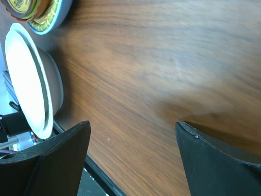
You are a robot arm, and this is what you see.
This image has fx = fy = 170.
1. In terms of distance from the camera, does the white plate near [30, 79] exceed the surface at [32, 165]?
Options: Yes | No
Yes
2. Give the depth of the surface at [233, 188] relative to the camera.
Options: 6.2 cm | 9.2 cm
6.2 cm
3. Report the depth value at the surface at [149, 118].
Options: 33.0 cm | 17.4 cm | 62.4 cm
17.4 cm
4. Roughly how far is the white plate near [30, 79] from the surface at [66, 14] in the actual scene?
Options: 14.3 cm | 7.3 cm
14.3 cm
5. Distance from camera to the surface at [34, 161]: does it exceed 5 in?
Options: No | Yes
No
